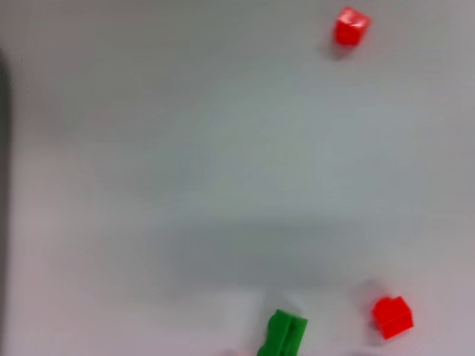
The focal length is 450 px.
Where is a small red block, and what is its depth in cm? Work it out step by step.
Position in the image: (392, 317)
Endpoints: (375, 323), (408, 307)
Size in pixels = sqrt((408 - 375)^2 + (323 - 307)^2) = 37 px
True size: about 1.8 cm
Distance from the camera = focal length * true size / size in pixels = 450 * 1.8 / 37 = 21.9 cm
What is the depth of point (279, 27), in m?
0.259
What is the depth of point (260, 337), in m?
0.228
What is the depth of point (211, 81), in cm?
25.7
